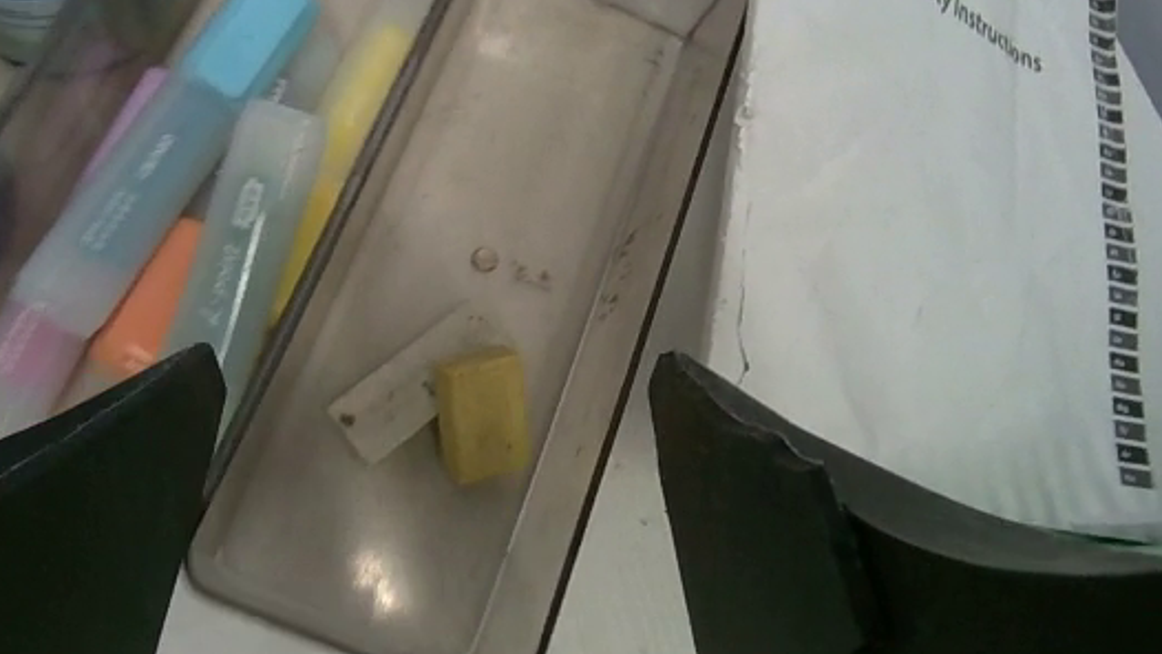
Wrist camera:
Operator: If someone looked at this image through the back of the sheet, on which side of the small yellow block at pixel <482, 416> would they see the safety booklet at pixel <935, 175>, right or left?
A. left B. right
Robot: A
Operator: In top-left-origin pixel coordinates, would checking whether the y of the safety booklet at pixel <935, 175> is below the y of the small yellow block at pixel <482, 416> numerically return true?
A. no B. yes
Robot: B
Operator: A curtain is lowered over the photo from its top edge. Which of the small yellow block at pixel <482, 416> or the safety booklet at pixel <935, 175> gets covered first?
A. the safety booklet B. the small yellow block
Robot: A
Operator: Were the small yellow block at pixel <482, 416> and the safety booklet at pixel <935, 175> swapped, would the camera then see the safety booklet at pixel <935, 175> to the right or left of the small yellow block at pixel <482, 416>?
A. right B. left
Robot: B
